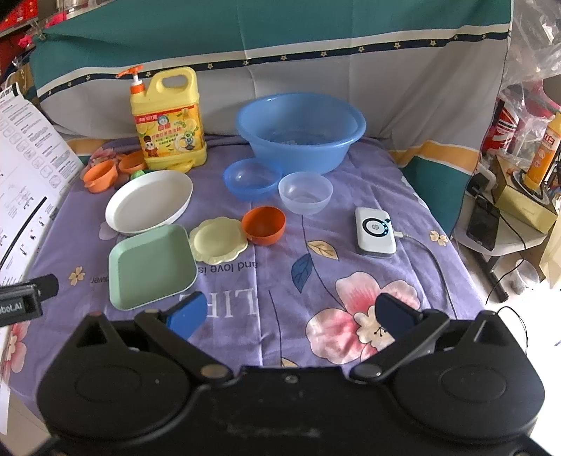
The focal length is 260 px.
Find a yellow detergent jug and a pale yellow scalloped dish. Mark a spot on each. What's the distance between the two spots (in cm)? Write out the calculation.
Yellow detergent jug: at (166, 114), depth ≈ 45.0 cm
Pale yellow scalloped dish: at (219, 239), depth ≈ 39.9 cm
Difference in the image plane ≈ 28.8 cm
Depth difference = 45.0 − 39.9 = 5.1 cm
Straight-line distance = √(difference in the image plane² + depth difference²) = √(28.8² + 5.1²) = 29.2 cm
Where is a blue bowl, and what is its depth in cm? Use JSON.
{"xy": [297, 132], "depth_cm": 63.5}
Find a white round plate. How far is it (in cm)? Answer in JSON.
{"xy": [154, 198], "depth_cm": 47.5}
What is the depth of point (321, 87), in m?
0.58
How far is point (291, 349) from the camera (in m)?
0.28
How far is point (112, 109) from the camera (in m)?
0.52
